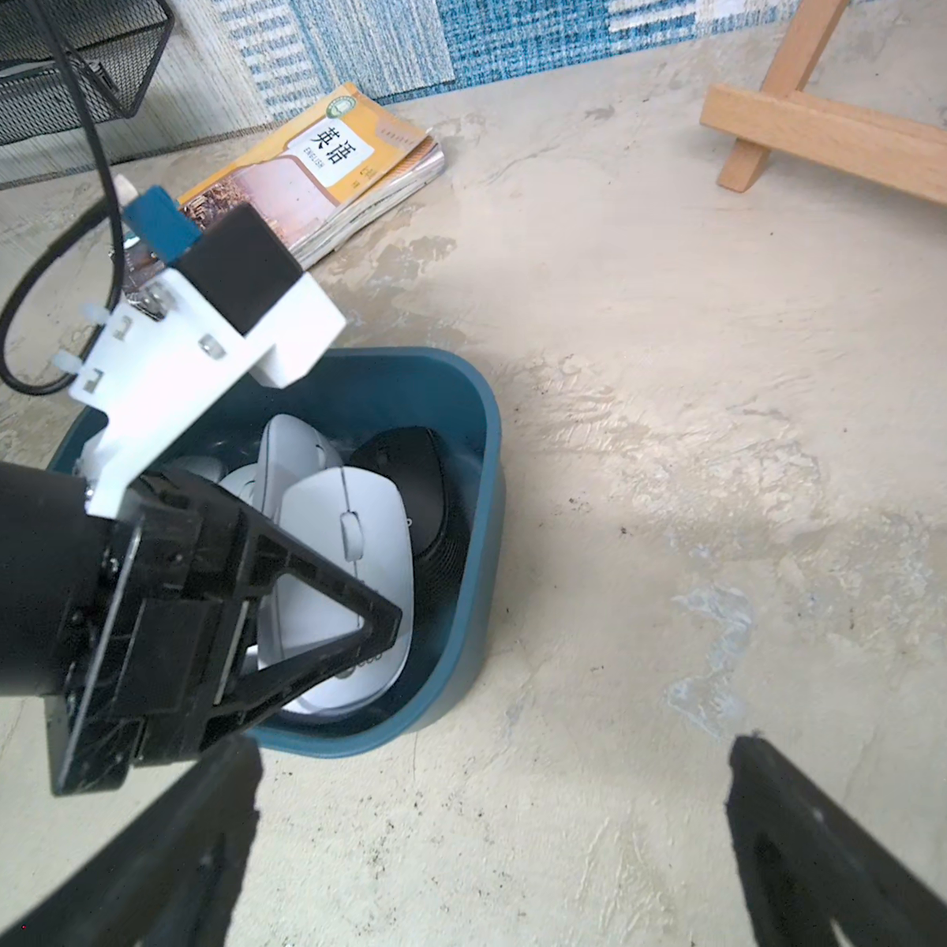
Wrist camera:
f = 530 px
What is the remaining forward travel for the fingers to reach the white mouse @ (x=340, y=510)? Round it.
=> 12cm
Is the dark teal-blue plastic tub @ (x=367, y=392) less than 10cm away from the gripper tips or not?
=> no
You're trying to reach the white mouse @ (x=340, y=510). Move left or right?
=> left
